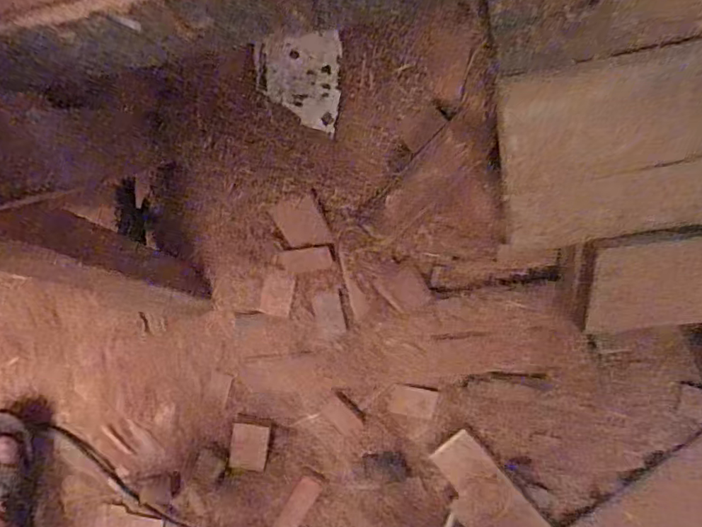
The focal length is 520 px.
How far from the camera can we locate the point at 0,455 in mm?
820

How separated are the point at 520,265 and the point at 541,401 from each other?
0.717 feet

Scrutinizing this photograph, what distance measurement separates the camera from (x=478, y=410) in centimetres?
77.0

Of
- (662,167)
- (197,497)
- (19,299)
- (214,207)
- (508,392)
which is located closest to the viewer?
(662,167)

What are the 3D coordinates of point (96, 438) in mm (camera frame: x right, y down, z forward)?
(-418, 287, 876)

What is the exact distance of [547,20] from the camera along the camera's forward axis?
51.1cm

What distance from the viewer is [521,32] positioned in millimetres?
528

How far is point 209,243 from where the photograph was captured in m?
0.698

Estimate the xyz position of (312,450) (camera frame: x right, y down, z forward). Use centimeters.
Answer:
(-5.8, 28.6, 80.1)

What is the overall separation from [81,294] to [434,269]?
1.955 feet

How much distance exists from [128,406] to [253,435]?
0.227 metres

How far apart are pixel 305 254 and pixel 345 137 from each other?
162 millimetres

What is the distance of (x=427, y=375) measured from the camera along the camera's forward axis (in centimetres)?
74.4

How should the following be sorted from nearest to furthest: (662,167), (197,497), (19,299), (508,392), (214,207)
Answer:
1. (662,167)
2. (214,207)
3. (508,392)
4. (197,497)
5. (19,299)

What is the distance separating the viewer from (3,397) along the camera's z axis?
0.902 meters

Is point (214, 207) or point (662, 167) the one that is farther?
point (214, 207)

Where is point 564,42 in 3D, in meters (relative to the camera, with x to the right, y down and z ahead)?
(0.213, -0.221, 0.514)

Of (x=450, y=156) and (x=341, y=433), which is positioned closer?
(x=450, y=156)

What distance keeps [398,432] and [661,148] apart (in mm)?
513

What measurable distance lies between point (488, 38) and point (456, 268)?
28.5cm

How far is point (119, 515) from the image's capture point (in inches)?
33.35

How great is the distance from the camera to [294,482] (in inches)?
31.83

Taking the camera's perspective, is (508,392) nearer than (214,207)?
No
